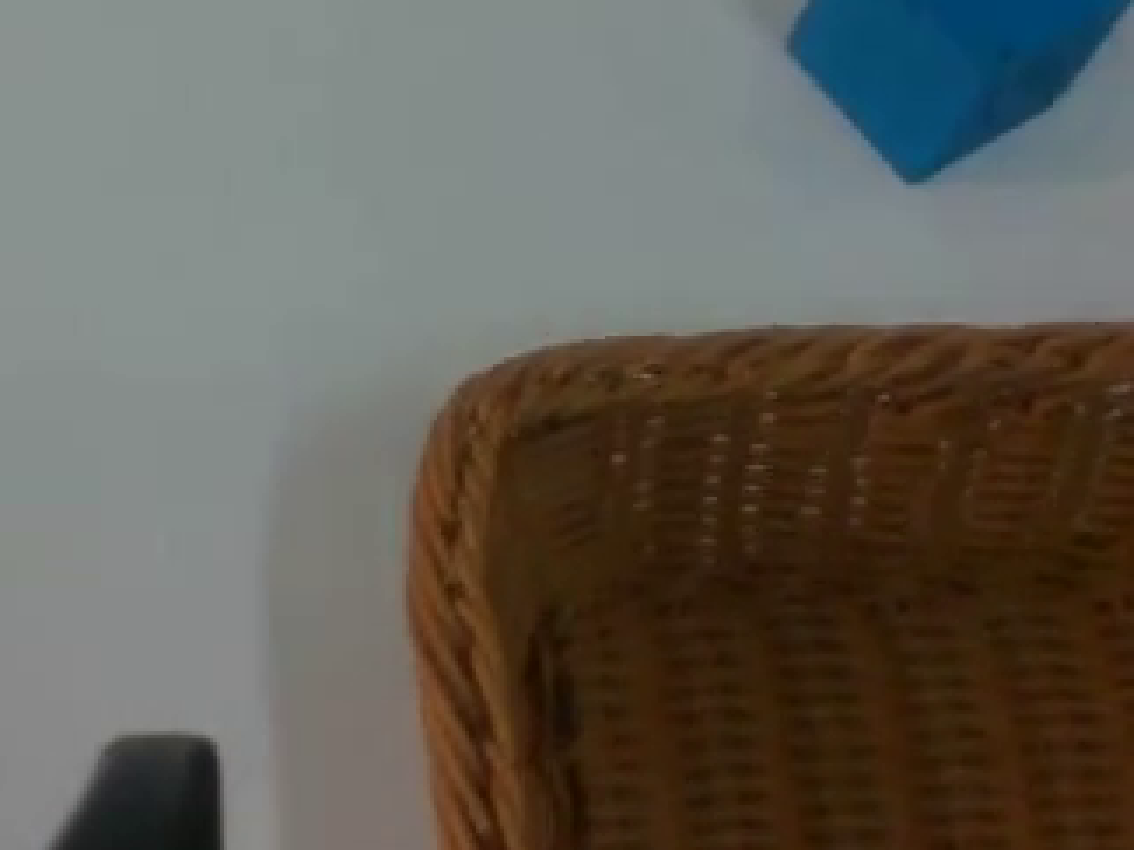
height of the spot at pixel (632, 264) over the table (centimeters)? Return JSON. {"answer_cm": 0.0}
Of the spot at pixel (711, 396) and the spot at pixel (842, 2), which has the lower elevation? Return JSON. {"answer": "spot at pixel (842, 2)"}
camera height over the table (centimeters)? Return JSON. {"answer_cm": 41.0}
